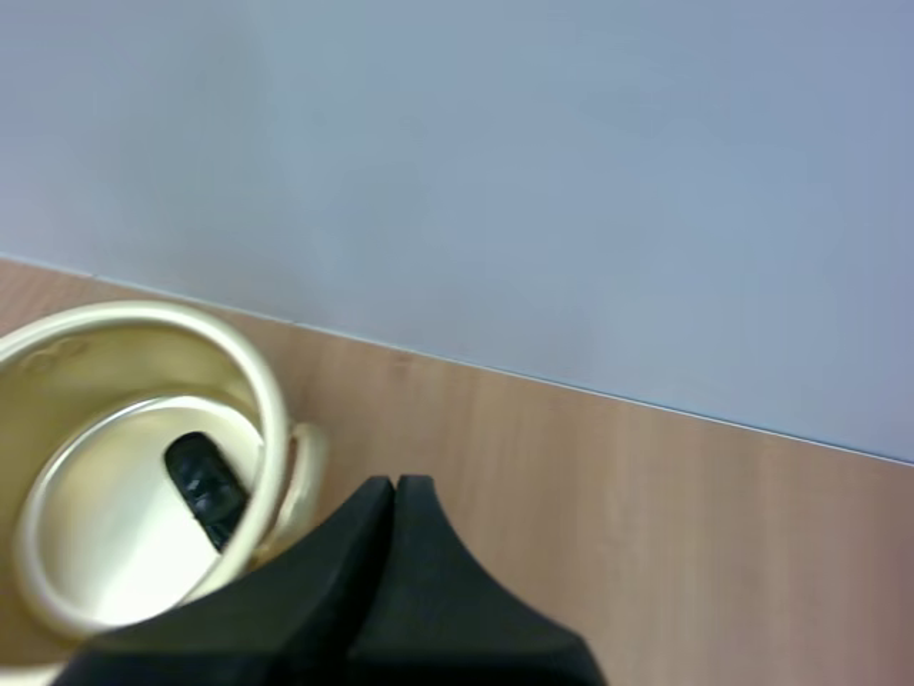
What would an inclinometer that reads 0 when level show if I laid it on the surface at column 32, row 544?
11°
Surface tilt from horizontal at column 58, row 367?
64°
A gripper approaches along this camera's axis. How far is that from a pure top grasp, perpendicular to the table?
31°
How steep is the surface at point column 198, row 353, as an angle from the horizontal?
73°
